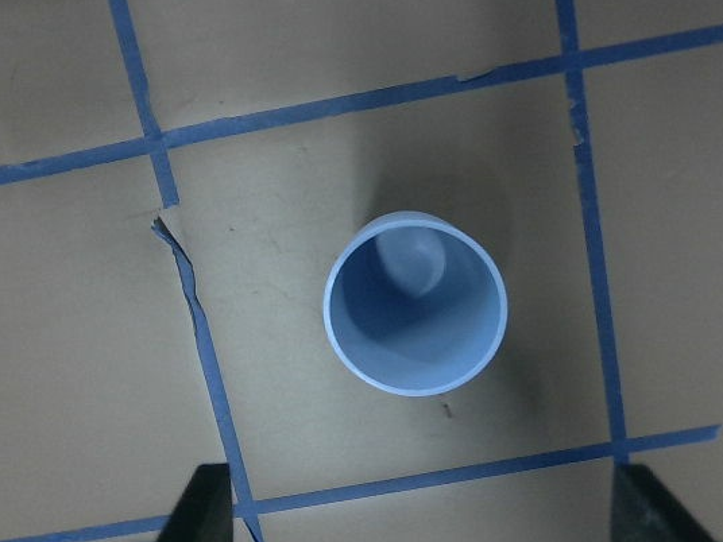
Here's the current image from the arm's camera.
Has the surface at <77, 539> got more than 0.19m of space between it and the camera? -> yes
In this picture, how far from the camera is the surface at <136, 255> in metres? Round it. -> about 0.37m
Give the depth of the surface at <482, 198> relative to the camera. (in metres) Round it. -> about 0.36m
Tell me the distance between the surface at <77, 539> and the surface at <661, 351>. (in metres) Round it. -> about 0.39m
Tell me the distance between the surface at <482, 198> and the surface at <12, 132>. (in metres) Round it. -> about 0.27m
